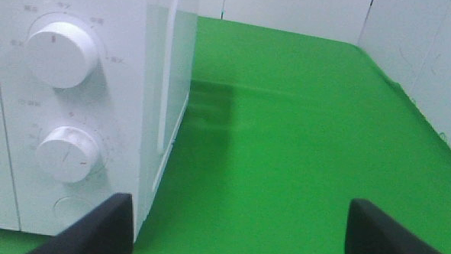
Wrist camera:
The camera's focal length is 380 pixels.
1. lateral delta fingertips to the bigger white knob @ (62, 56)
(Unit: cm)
Best guess: 10.4cm left.
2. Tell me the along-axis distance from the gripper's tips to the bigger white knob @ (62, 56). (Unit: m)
The bigger white knob @ (62, 56) is 0.124m ahead.
